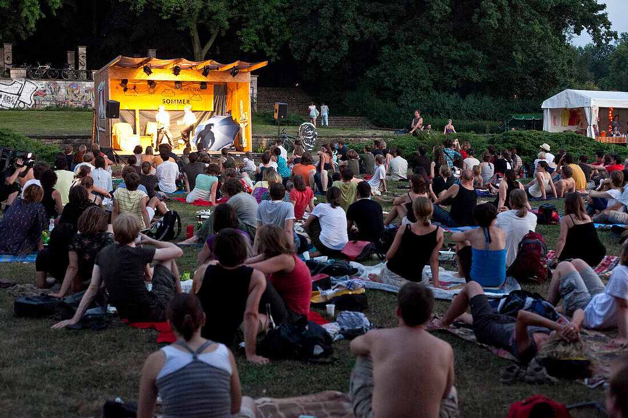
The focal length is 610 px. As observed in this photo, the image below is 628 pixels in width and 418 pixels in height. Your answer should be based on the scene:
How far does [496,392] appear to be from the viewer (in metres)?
3.67

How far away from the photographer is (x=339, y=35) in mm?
32250

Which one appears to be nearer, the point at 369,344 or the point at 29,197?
the point at 369,344

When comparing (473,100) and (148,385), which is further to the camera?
(473,100)

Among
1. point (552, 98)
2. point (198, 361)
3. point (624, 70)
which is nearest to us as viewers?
point (198, 361)

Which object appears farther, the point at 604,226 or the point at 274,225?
the point at 604,226

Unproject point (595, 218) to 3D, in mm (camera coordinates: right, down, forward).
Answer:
(4166, 144, 8977)

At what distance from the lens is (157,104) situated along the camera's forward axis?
20.6m

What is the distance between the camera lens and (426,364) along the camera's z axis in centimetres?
267

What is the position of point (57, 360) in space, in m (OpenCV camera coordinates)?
(-1.72, 1.02, 4.08)

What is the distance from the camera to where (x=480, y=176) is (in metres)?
13.1

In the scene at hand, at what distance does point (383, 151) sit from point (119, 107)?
27.9 feet

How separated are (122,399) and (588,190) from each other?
10588 millimetres

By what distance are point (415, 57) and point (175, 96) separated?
51.9 ft

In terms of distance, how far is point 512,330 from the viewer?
404 centimetres

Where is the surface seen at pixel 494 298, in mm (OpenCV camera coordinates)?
(1540, 767, 5191)

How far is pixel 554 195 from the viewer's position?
11.9 metres

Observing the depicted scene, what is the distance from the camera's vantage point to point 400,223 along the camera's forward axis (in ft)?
26.6

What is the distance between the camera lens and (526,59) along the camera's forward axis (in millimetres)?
32156

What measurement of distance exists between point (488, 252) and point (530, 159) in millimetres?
12700

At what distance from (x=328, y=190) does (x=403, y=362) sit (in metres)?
4.58

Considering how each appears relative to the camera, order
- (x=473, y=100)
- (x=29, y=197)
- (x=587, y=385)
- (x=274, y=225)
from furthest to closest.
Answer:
1. (x=473, y=100)
2. (x=29, y=197)
3. (x=274, y=225)
4. (x=587, y=385)

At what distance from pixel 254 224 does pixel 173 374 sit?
15.1 ft
